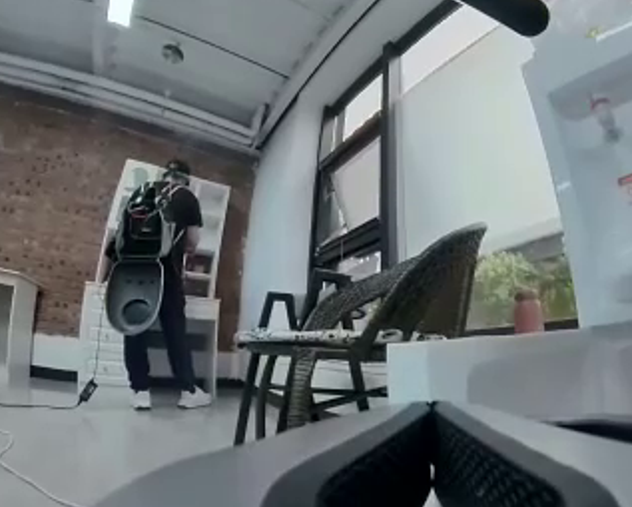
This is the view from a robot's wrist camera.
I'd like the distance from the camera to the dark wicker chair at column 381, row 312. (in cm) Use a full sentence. The depth of the dark wicker chair at column 381, row 312 is 41.5 cm.
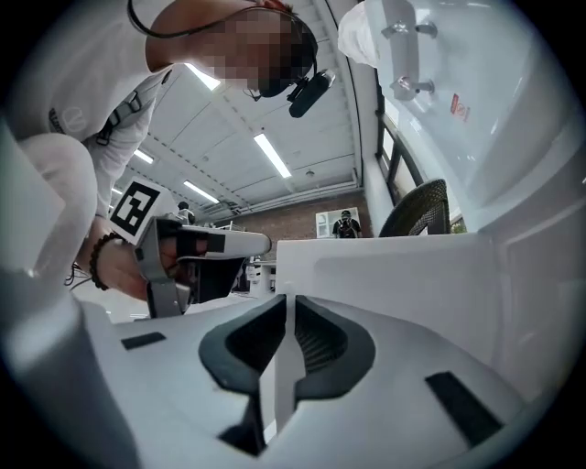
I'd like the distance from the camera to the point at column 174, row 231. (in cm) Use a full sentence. The depth of the point at column 174, row 231 is 11.6 cm.
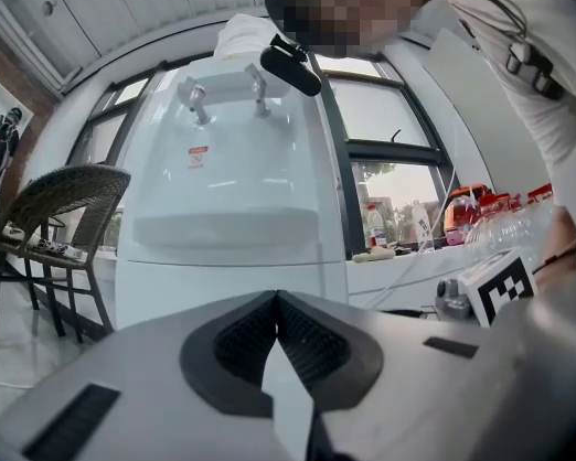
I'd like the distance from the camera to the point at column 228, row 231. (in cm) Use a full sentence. The depth of the point at column 228, row 231 is 16.2 cm.
